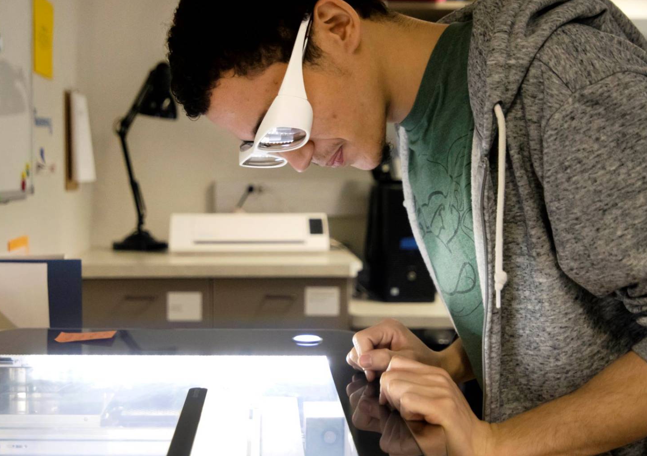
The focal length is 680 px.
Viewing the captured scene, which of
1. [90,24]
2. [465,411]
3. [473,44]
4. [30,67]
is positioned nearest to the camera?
[465,411]

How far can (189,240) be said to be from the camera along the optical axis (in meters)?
2.35

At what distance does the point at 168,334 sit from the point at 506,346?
424 millimetres

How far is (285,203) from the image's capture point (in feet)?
9.18

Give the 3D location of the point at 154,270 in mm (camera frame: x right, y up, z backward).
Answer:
(-508, -128, -2046)

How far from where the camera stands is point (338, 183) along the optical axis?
9.23 ft

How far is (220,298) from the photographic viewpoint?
209 cm

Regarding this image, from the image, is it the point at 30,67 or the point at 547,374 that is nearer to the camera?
the point at 547,374

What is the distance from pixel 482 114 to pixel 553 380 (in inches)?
11.5

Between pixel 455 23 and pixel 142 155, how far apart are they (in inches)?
81.8

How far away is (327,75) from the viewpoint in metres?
0.83

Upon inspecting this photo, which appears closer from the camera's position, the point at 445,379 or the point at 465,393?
the point at 445,379

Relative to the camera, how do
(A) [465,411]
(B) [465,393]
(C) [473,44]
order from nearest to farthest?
1. (A) [465,411]
2. (C) [473,44]
3. (B) [465,393]

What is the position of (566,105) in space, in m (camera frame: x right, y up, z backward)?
(0.23, 0.11, -0.64)

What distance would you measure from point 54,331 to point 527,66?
66 centimetres

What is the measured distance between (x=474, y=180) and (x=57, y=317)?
2.37 feet

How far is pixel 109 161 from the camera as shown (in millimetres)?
2740

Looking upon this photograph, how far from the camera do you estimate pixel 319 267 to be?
6.78 feet

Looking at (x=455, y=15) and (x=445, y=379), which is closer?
(x=445, y=379)

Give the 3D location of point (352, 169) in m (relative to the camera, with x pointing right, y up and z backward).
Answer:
(0.12, 0.24, -2.86)

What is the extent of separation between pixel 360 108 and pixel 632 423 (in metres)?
0.47

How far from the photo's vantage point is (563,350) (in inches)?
28.3

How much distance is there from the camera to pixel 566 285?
0.70m
